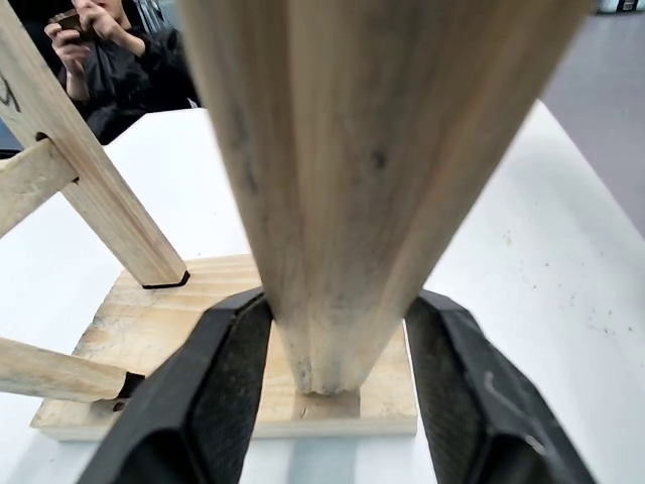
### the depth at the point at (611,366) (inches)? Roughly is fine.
7 in

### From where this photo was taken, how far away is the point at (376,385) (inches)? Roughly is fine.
6 in

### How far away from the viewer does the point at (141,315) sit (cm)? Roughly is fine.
22 cm

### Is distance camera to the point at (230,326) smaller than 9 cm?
yes

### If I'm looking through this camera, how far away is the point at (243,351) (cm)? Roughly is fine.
7 cm

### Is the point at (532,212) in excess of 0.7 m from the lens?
no

